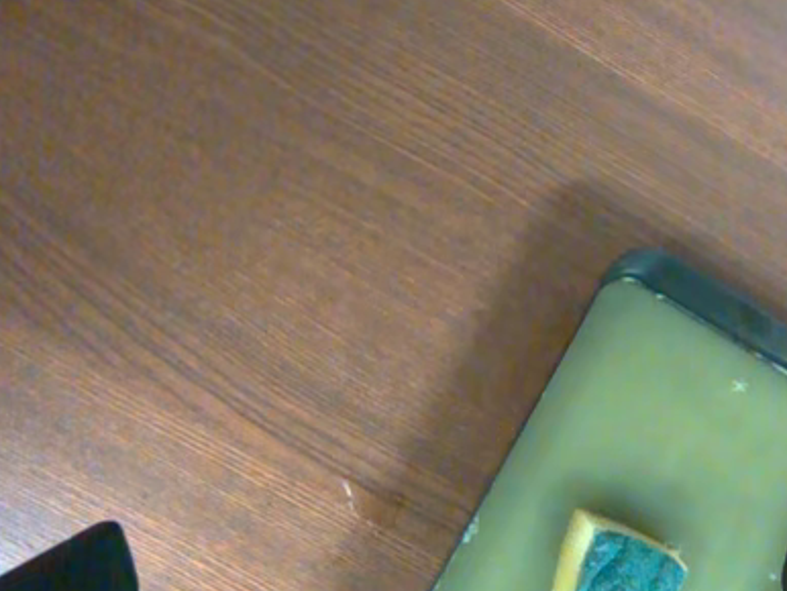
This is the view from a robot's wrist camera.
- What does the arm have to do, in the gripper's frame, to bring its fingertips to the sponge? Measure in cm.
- right 7.2cm / down 16.9cm / forward 15.3cm
